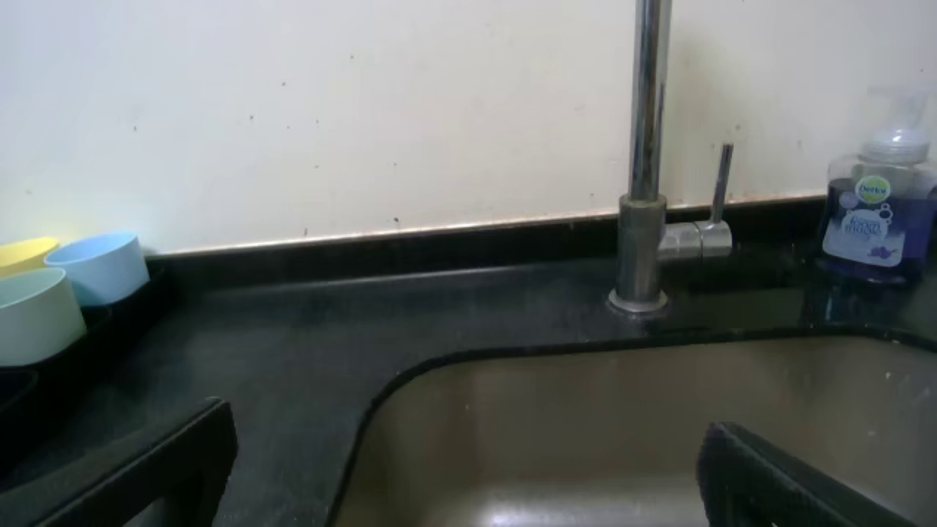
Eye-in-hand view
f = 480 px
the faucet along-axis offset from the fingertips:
28.0 centimeters.
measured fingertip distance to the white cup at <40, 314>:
44.7 centimeters.
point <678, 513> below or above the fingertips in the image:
Below.
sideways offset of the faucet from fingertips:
Right by 14.2 centimeters.
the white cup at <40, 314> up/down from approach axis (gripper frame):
Down by 13.8 centimeters.
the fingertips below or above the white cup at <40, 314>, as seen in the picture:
Below.
